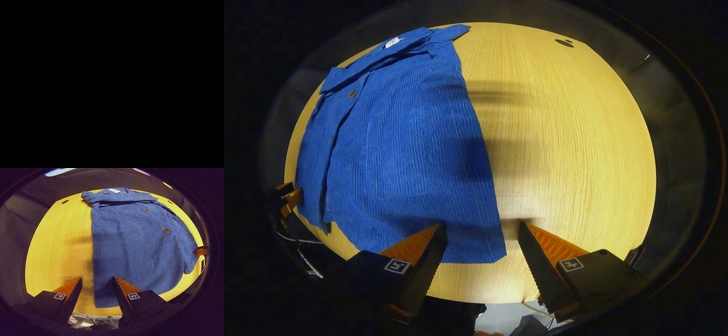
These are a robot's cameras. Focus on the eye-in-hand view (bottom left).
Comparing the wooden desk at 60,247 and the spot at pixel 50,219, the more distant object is the spot at pixel 50,219.
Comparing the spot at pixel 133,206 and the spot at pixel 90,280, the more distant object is the spot at pixel 133,206.
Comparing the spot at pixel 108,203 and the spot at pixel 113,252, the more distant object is the spot at pixel 108,203.
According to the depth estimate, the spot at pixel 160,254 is 6.1 inches from the camera.
